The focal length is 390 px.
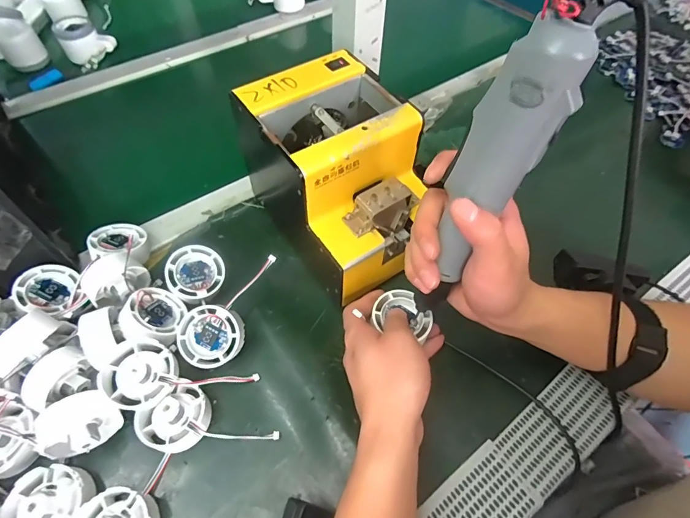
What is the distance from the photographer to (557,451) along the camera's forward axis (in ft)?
1.047

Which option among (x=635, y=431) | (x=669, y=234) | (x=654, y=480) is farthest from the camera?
(x=669, y=234)

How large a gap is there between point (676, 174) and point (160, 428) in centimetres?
69.2

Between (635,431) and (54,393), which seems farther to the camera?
(635,431)

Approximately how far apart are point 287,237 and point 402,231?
14.1cm

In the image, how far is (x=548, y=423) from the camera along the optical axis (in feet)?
1.074

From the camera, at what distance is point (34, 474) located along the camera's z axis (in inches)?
11.82

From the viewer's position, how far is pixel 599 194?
51.5 cm

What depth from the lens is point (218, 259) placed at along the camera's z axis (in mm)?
395

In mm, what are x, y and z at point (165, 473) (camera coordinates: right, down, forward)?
(-144, 171, 313)

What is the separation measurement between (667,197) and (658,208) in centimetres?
1.7

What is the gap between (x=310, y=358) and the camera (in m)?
0.360

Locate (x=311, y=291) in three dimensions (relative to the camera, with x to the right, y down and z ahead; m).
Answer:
(-0.034, 0.034, 0.404)

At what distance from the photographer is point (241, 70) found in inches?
30.51

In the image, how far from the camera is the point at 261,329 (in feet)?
1.242

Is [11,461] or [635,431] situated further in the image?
[635,431]

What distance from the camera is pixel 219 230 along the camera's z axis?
0.437 meters

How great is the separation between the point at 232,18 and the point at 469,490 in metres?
1.029

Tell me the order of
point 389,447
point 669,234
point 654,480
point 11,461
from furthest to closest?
point 669,234 → point 654,480 → point 11,461 → point 389,447

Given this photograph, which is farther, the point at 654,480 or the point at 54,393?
the point at 654,480

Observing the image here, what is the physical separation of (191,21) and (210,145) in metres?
0.320

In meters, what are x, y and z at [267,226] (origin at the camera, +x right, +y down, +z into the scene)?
(-0.089, -0.037, 0.446)

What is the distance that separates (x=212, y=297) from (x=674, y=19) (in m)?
0.952
